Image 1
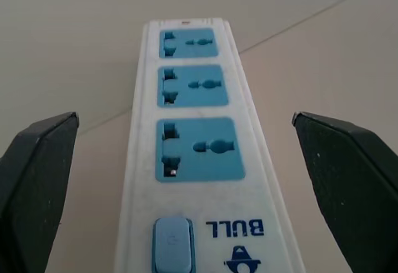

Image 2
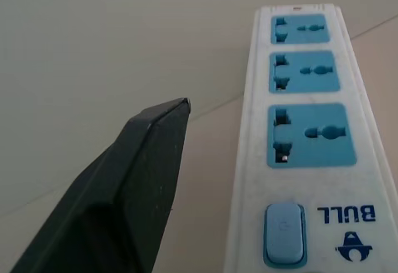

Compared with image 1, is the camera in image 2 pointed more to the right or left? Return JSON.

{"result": "left"}

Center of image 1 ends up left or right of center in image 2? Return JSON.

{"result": "right"}

